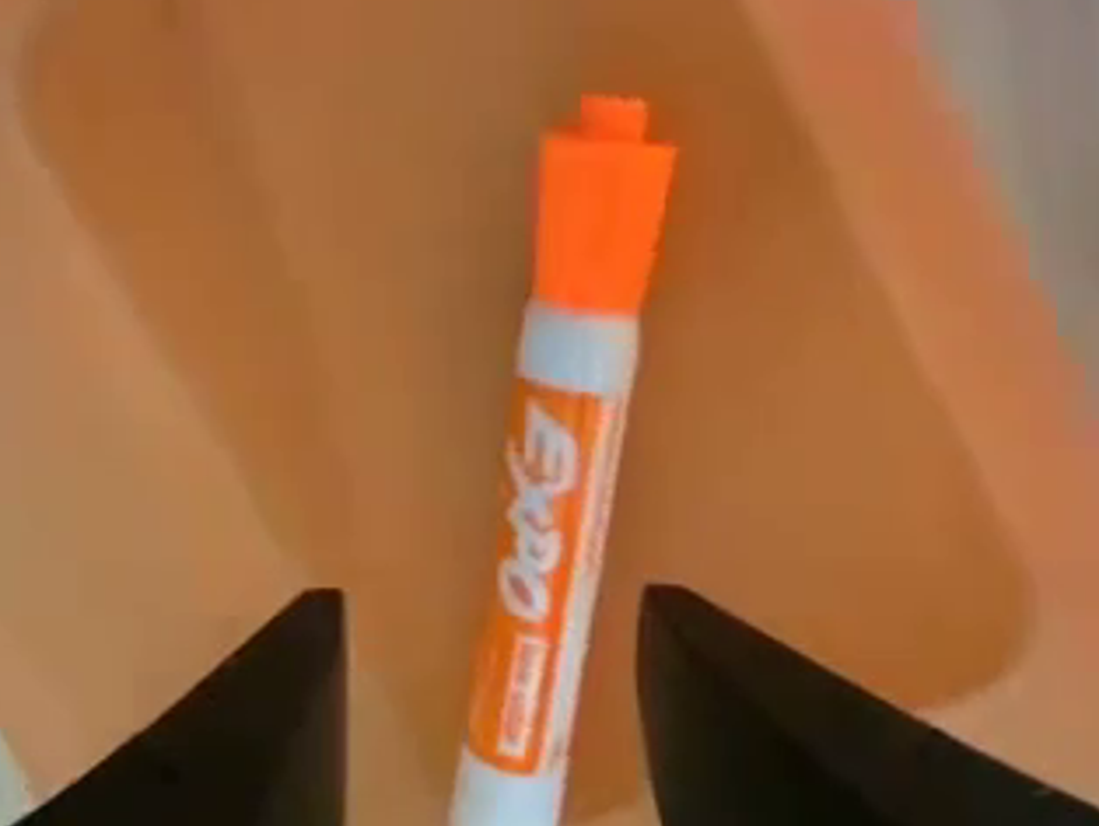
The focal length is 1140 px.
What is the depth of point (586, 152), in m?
0.151
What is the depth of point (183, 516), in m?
0.208
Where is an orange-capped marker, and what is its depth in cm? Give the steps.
Location: (544, 491)
Endpoints: (505, 470), (612, 487)
Size in pixels = √((612 − 505)² + (487 − 470)²) = 108 px
Actual size ≈ 1.6 cm
Depth = focal length × actual size ÷ size in pixels = 1140 × 1.6 ÷ 108 = 16.9 cm
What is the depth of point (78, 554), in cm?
21.8
